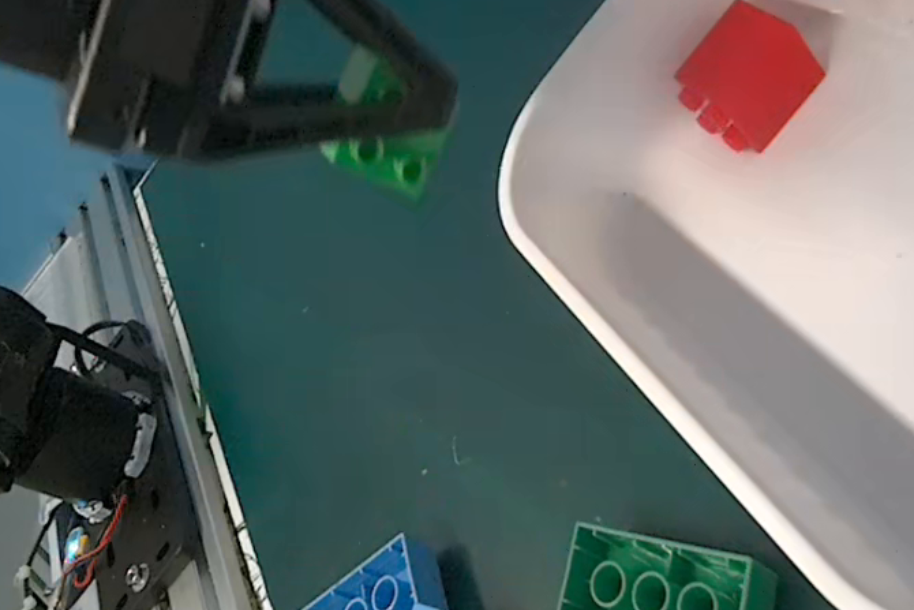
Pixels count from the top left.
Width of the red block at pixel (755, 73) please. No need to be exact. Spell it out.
four centimetres
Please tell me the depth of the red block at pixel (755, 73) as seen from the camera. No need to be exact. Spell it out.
thirty-four centimetres
